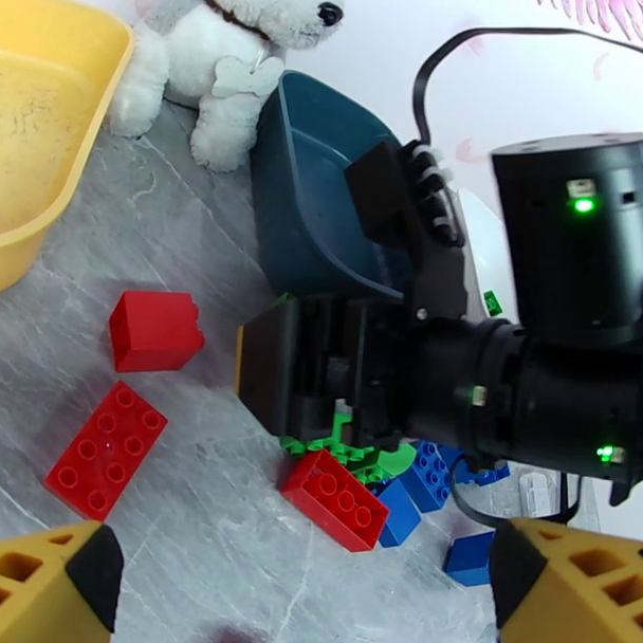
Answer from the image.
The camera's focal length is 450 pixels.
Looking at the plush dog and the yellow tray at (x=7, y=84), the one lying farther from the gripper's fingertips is the yellow tray.
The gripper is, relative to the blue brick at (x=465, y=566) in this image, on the left.
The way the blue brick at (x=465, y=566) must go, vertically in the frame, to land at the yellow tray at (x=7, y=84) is up.
